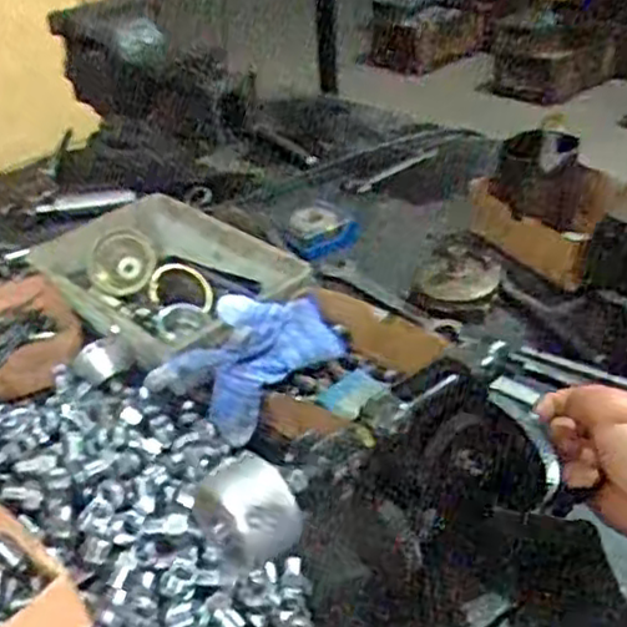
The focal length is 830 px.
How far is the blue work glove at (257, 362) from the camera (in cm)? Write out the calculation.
Edges: (145, 385), (346, 345)
Physical size ≈ 16.6 cm
Size in pixels = √((346 - 145)² + (385 - 345)²) = 205 px
Distance = focal length · physical size / size in pixels = 830 · 16.6 / 205 = 67.2 cm
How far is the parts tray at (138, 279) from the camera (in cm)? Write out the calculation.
Edges: (26, 258), (312, 283)
Physical size ≈ 27.7 cm
Size in pixels = √((312 - 26)² + (283 - 258)²) = 287 px
Distance = focal length · physical size / size in pixels = 830 · 27.7 / 287 = 80.1 cm
